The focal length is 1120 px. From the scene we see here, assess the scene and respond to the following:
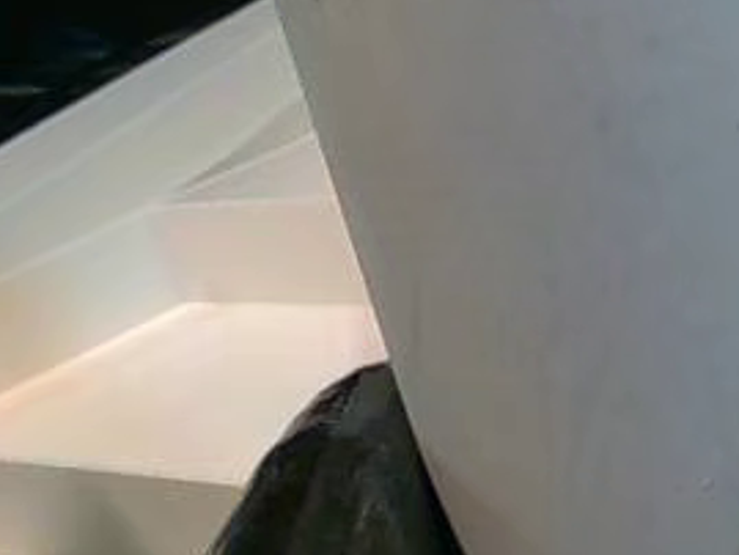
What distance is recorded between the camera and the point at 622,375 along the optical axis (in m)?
0.07

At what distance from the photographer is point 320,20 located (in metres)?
0.07

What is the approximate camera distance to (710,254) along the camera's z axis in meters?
0.06

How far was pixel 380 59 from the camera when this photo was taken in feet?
0.21

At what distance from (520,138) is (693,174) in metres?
0.01

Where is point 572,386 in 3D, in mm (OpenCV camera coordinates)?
(13, 7, 68)

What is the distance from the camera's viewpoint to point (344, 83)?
67mm

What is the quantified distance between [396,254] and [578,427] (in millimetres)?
16

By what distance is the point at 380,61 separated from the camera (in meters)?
0.07

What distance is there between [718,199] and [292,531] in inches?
1.32

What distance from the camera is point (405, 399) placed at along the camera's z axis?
76mm

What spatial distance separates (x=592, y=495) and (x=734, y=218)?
20mm

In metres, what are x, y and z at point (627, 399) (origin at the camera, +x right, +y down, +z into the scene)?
(0.016, 0.008, 0.068)

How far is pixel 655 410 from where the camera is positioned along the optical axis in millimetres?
68

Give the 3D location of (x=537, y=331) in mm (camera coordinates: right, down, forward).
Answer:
(10, 3, 67)

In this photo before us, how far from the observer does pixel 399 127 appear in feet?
0.22
